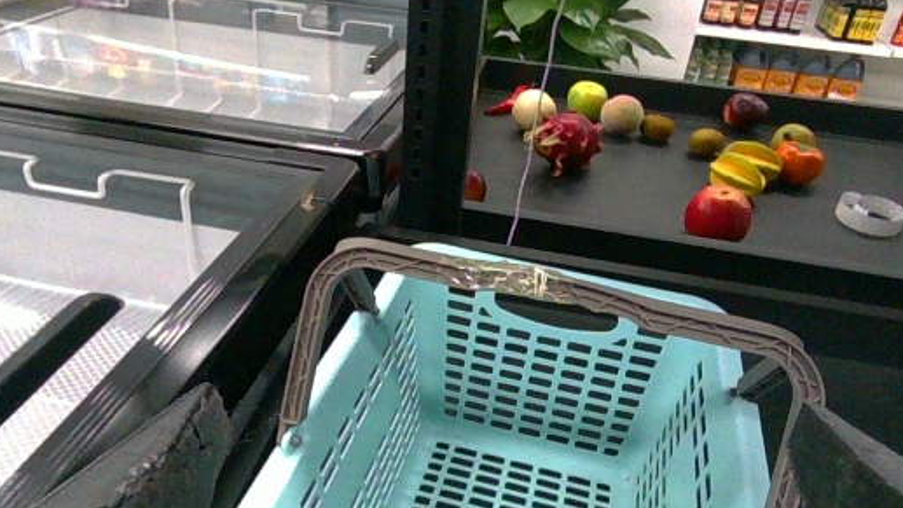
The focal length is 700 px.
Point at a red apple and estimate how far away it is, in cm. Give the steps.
Position in the image: (718, 213)
Opposite edges: (687, 207), (749, 216)
Span in the image = √((749 - 687)² + (216 - 207)²) = 63 px
Physical span ≈ 9.2 cm
Depth = focal length · physical span / span in the image = 700 · 9.2 / 63 = 102.2 cm
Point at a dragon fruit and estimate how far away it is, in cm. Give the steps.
Position in the image: (566, 138)
Opposite edges: (551, 117), (588, 168)
Span in the image = √((588 - 551)² + (168 - 117)²) = 63 px
Physical span ≈ 11.4 cm
Depth = focal length · physical span / span in the image = 700 · 11.4 / 63 = 126.7 cm
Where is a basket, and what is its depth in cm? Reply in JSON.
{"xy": [512, 500], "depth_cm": 64.3}
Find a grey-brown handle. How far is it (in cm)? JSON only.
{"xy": [474, 274], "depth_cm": 38.4}
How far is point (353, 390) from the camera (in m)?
0.504
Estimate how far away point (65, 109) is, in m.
0.948
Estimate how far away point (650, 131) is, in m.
1.429
